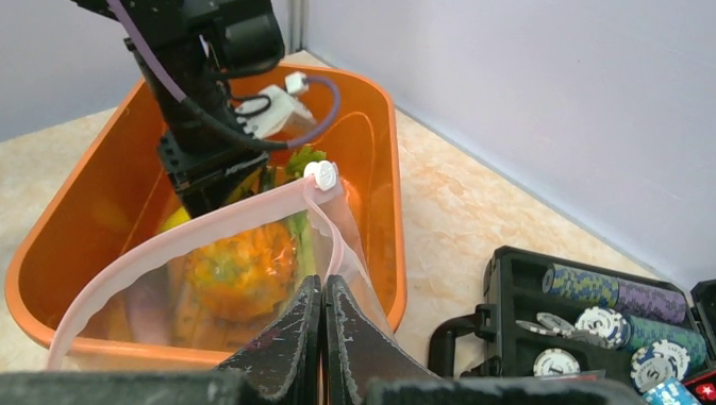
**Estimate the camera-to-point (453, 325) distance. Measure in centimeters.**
Roughly 47.6 centimeters from the viewpoint.

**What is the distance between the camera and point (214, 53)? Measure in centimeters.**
Its depth is about 38.5 centimeters.

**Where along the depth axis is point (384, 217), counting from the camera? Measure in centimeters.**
Its depth is about 42.4 centimeters.

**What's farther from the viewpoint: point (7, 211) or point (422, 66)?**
Farther: point (422, 66)

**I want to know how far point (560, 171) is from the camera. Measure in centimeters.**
Approximately 67.9 centimeters.

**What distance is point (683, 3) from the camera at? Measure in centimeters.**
Point (683, 3) sits about 50.2 centimeters away.

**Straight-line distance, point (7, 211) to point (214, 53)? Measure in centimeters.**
Best guess: 37.8 centimeters.

